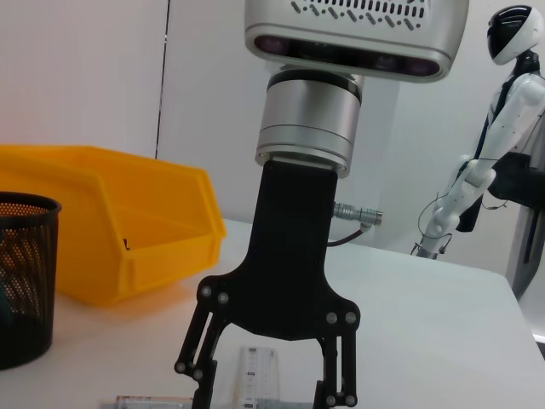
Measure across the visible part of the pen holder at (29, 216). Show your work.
Actual span ≈ 12.1 cm
Edges: (30, 194), (30, 360)
Span in pixels = 360 - 194 = 166 px
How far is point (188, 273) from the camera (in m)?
0.492
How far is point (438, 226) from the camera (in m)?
1.884
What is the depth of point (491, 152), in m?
1.783
